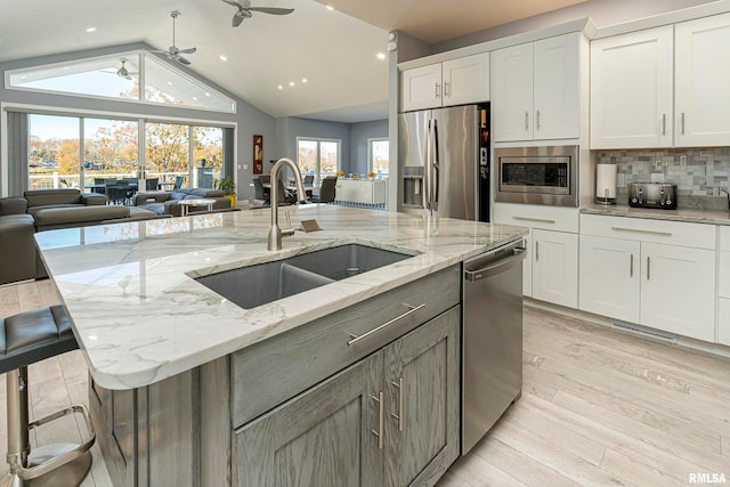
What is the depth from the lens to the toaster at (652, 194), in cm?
307.8
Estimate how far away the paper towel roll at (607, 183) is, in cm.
328.3
